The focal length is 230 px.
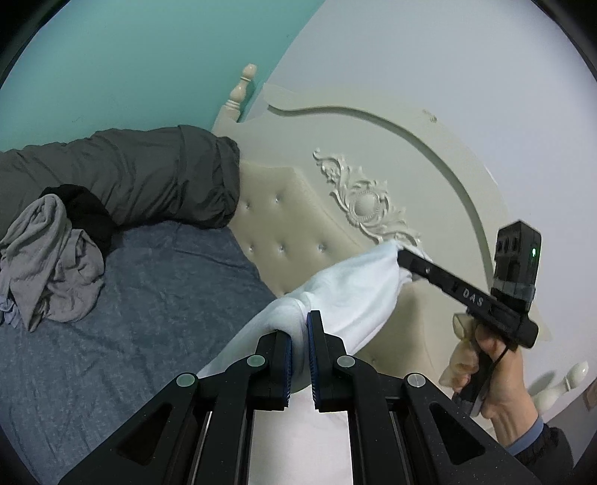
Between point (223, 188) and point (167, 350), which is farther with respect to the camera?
point (223, 188)

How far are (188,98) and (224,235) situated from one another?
21.91 inches

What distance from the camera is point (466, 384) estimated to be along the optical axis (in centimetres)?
16.8

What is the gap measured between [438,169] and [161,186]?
2.260 ft

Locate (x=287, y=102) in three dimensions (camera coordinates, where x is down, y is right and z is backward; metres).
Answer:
(-0.439, -0.033, -0.556)

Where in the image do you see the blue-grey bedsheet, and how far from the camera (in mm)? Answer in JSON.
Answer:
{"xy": [149, 298], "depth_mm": 493}

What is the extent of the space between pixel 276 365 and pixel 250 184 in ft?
2.222

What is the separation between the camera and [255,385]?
0.228 ft

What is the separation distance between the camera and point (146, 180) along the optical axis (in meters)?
0.528

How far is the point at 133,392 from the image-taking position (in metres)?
0.322

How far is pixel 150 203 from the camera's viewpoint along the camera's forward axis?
56.1cm

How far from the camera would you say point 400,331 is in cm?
44.7

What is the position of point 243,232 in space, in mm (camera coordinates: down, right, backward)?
(-80, -182, -739)

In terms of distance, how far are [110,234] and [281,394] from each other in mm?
666

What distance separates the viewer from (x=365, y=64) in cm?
47.1

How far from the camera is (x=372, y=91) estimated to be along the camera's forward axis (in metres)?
0.400

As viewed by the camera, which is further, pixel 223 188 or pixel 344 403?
pixel 223 188

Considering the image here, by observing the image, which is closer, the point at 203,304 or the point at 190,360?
the point at 190,360
